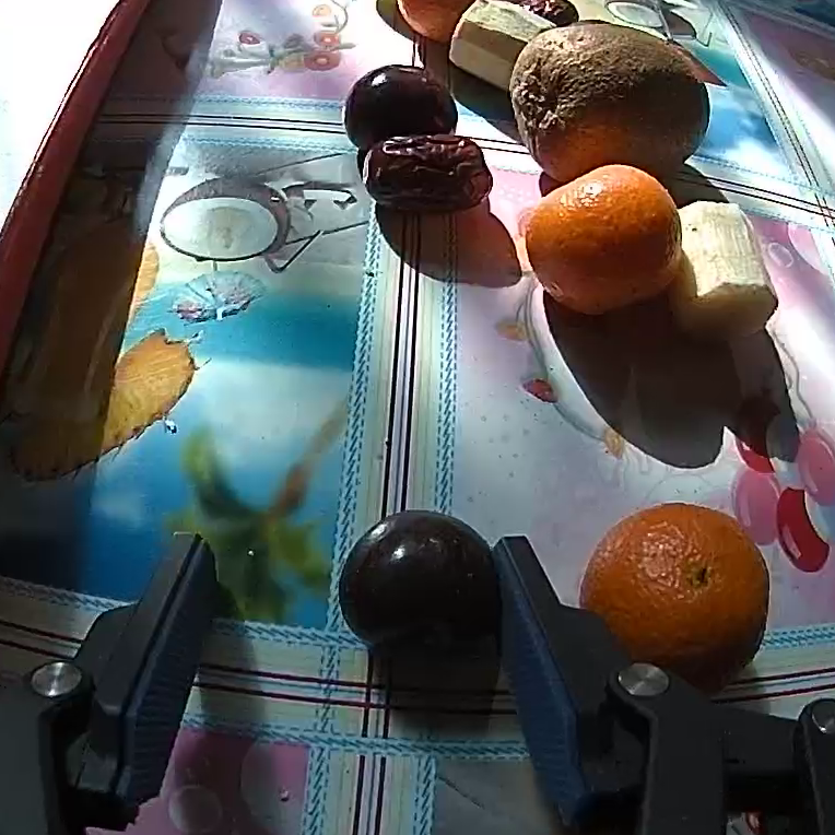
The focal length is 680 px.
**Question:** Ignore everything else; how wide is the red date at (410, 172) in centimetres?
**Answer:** About 1.9 cm

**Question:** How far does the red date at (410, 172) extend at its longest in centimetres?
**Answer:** About 3.1 cm

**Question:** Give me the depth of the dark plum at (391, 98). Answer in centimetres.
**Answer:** About 16.6 cm

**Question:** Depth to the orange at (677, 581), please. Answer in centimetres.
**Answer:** About 9.7 cm

